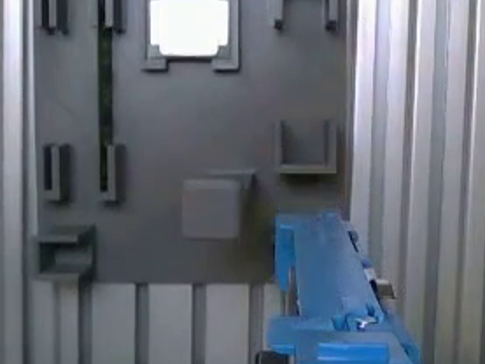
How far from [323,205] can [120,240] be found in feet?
0.453

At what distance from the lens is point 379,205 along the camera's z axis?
46.7 cm

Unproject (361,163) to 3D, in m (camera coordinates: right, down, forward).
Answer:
(0.081, -0.012, 0.466)

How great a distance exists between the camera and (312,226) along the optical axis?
0.231 metres

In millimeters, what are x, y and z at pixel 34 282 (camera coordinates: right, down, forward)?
(-142, 69, 483)

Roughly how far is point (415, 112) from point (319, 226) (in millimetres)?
257

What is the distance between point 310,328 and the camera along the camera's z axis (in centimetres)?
14.5

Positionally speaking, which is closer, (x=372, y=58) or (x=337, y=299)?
(x=337, y=299)

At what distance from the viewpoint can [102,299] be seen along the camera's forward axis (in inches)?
18.96

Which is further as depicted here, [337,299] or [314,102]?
[314,102]

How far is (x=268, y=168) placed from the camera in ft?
1.515

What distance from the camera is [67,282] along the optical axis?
0.481m

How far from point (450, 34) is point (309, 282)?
33.3 centimetres

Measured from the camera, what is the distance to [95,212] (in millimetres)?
470

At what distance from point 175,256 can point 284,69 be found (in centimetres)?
14.5

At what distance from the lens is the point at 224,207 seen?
0.327m

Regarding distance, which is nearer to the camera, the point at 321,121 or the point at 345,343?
the point at 345,343

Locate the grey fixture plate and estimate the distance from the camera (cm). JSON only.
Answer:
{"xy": [124, 109], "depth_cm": 46.3}
